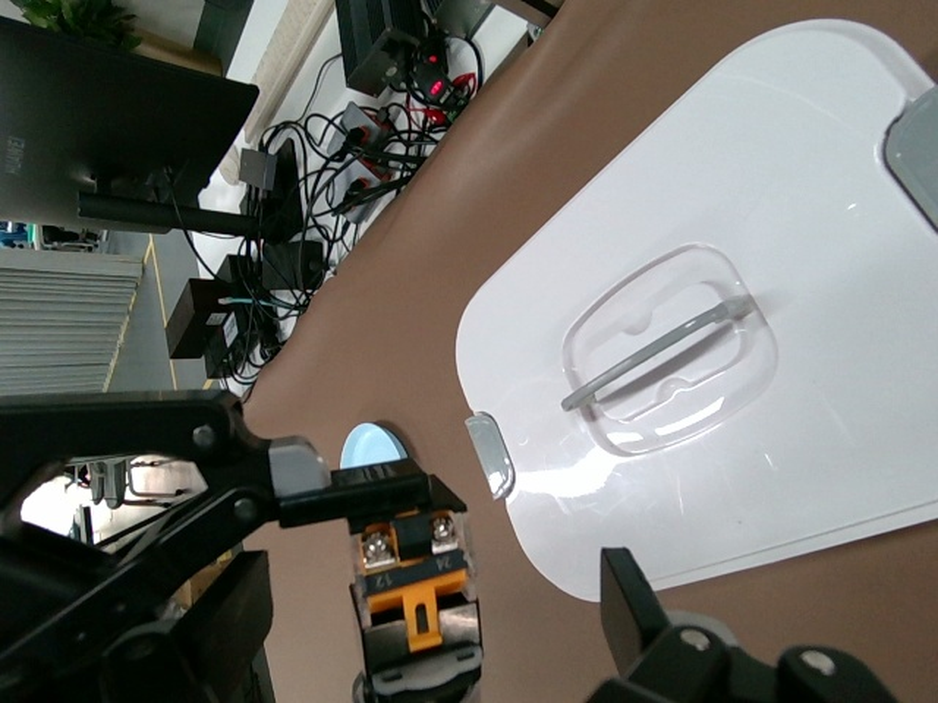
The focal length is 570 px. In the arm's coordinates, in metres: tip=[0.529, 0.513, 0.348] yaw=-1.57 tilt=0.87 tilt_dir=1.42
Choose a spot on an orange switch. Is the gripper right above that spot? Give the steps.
Orange switch: pixel (418, 579)
Going straight down, the gripper lands at: (736, 466)
Error right in the picture ≈ 0.023 m, ignoring height (the point only appears left of the landing spot because of the viewpoint)
Error up in the picture ≈ 0.007 m, ignoring height (the point only appears below the landing spot because of the viewpoint)
Picture right, in the arm's axes = (cos(yaw), sin(yaw)) = (cos(-1.57), sin(-1.57)) = (0.001, -1.000)
Picture up, in the arm's axes = (-sin(yaw), cos(yaw)) = (1.000, 0.001)
Move = error right × picture right + error up × picture up = 0.023 × (0.001, -1.000) + 0.007 × (1.000, 0.001) = (0.007, -0.023) m
Goal = tip + move = (0.529, 0.513) + (0.007, -0.023) = (0.536, 0.490) m
Distance to move = √(0.007² + (-0.023)²) = 0.024 m
Lined up (within 0.02 m)? 0.024 ≥ 0.02, so no
